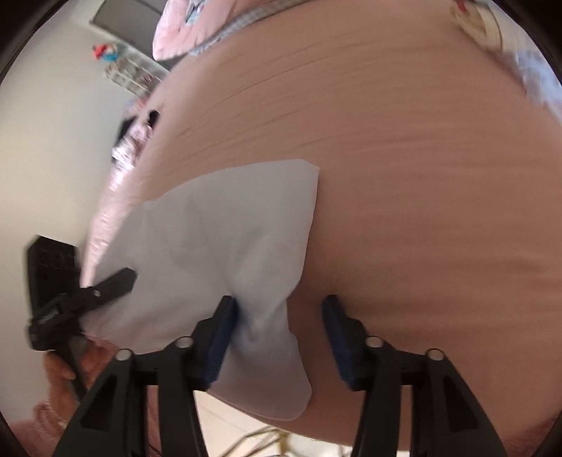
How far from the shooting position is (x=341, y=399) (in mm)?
92

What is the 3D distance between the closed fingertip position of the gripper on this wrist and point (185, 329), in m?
0.07

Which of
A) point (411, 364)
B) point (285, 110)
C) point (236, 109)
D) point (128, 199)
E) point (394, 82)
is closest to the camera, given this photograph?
point (411, 364)

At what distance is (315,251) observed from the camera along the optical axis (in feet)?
0.41

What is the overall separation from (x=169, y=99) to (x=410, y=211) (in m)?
0.75

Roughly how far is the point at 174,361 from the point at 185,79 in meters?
0.79

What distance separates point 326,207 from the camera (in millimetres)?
129

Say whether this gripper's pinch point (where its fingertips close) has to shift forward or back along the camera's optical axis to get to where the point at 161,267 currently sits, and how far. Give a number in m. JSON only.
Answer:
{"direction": "forward", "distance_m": 0.032}

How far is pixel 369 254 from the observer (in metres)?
0.11

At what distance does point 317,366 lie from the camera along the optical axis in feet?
0.35

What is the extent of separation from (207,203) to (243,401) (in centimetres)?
14.7

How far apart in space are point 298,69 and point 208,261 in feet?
0.76

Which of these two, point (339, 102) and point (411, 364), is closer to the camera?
point (411, 364)

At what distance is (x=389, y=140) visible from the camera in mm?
116

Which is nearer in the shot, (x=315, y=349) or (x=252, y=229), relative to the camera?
(x=315, y=349)

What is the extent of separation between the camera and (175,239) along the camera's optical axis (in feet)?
0.54

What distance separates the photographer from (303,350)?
0.11 m

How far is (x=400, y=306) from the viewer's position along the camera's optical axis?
0.09 meters

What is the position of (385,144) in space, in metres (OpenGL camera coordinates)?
(0.066, 0.064, -0.117)

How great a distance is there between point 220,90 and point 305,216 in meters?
0.31

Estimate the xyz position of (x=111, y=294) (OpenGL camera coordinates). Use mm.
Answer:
(-134, -39, -128)

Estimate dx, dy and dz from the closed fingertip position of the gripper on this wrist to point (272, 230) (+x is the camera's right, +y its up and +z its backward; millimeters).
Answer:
(-7, 44, -2)

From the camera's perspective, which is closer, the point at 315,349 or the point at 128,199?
the point at 315,349

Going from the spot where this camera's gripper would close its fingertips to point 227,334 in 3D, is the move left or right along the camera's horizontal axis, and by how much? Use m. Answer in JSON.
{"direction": "left", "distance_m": 0.027}

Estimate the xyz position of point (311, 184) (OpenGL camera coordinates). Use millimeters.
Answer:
(19, 39, -136)

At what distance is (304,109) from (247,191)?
0.10m

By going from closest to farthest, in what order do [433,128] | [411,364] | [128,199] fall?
[411,364] < [433,128] < [128,199]
